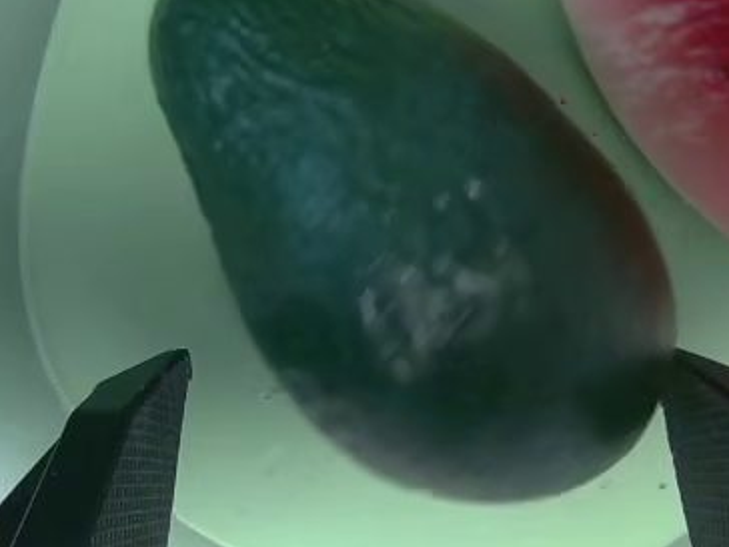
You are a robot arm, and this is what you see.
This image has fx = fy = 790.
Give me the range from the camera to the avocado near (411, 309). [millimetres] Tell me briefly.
Looking through the camera, the avocado near (411, 309) is about 108 millimetres away.
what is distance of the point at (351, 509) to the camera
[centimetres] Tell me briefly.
The range from the camera to the point at (351, 509) is 16.9 centimetres.
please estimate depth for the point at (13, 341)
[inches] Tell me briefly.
The point at (13, 341) appears at a camera distance of 5.6 inches.
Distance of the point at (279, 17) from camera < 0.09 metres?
nope
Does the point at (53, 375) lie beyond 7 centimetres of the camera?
yep
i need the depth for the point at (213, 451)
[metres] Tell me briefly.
The camera sees the point at (213, 451) at a depth of 0.159 metres.
